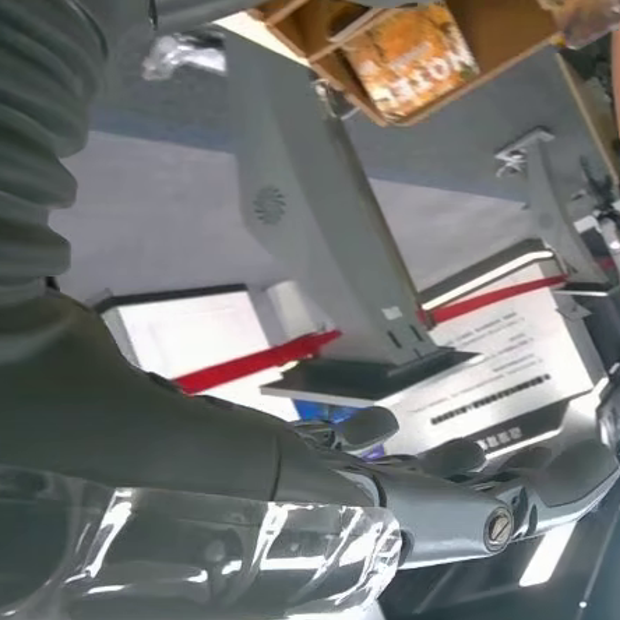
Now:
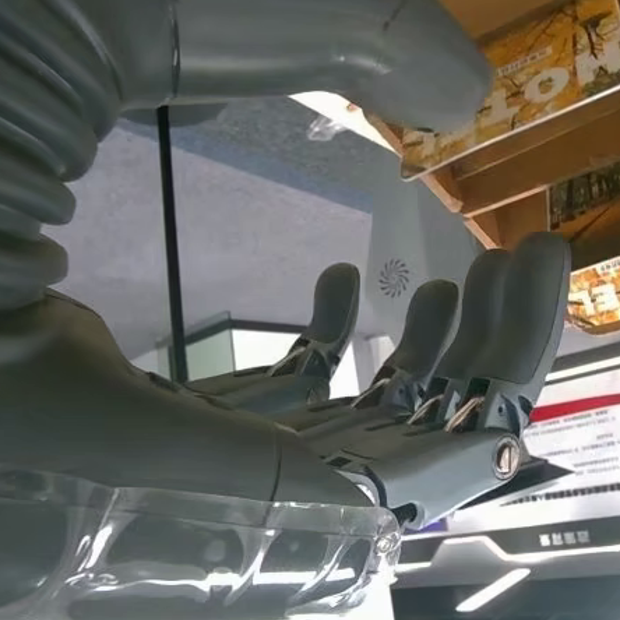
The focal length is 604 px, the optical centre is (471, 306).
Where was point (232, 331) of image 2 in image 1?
[118, 309]
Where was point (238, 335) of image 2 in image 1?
[125, 313]
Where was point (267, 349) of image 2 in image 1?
[161, 320]
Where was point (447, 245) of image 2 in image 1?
[316, 162]
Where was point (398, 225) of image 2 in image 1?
[263, 151]
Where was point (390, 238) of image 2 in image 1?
[257, 166]
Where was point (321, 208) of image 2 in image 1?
[181, 157]
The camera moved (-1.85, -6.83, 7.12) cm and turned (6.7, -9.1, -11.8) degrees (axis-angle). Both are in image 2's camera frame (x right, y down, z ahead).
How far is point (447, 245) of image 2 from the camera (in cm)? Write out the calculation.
In image 1: (316, 162)
Lens distortion: small
Corrected for the turn = (316, 162) rotated by (-6.7, 9.1, 11.8) degrees = (441, 220)
Disparity in y = 220 − 245 = -25 px
Pixels from centre = 220 − 306 = -86 px
Depth = (focal length × move down − pixels from centre × move ahead) ÷ disparity = (604 × (-6.83) − (-86) × 7.12) ÷ (-25) = (-4125.32 − (-612.32)) ÷ (-25) = -3513 ÷ (-25) = 140.5 cm
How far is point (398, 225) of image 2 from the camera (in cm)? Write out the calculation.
In image 1: (263, 151)
Lens distortion: small
Corrected for the turn = (263, 151) rotated by (-6.7, 9.1, 11.8) degrees = (395, 201)
Disparity in y = 201 − 225 = -24 px
Pixels from centre = 201 − 306 = -105 px
Depth = (focal length × move down − pixels from centre × move ahead) ÷ disparity = (604 × (-6.83) − (-105) × 7.12) ÷ (-24) = (-4125.32 − (-747.6)) ÷ (-24) = -3377.72 ÷ (-24) = 140.7 cm
